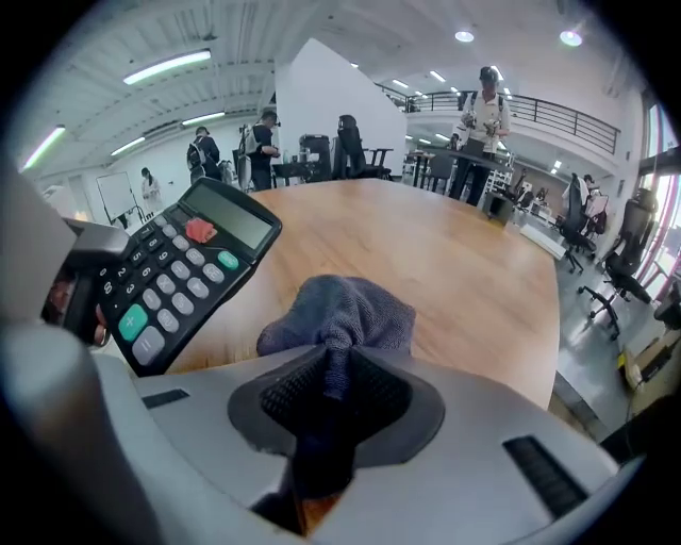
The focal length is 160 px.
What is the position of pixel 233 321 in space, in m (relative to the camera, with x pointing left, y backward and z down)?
(0.106, -0.139, 0.053)

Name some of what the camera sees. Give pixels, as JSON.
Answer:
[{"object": "calculator", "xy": [176, 280]}, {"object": "cloth", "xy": [338, 318]}]

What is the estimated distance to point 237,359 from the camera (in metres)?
0.111

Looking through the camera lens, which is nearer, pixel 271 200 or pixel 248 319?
pixel 248 319

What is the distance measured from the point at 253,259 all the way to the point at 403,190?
0.779 meters

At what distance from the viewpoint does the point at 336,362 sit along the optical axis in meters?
0.098

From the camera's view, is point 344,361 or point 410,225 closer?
point 344,361

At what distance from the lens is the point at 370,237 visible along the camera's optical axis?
0.277 m

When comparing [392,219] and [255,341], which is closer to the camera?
[255,341]

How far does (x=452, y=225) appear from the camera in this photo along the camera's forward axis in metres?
0.348

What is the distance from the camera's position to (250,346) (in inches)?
4.78

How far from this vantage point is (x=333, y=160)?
10.403 ft

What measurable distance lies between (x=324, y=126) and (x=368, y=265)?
3766 millimetres

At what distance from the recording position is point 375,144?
3.508m

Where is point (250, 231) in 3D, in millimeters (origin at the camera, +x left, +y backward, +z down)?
(70, -114, -29)

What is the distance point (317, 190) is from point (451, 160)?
2.579m

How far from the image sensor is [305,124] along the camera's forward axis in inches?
94.74

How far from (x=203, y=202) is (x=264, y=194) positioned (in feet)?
2.000
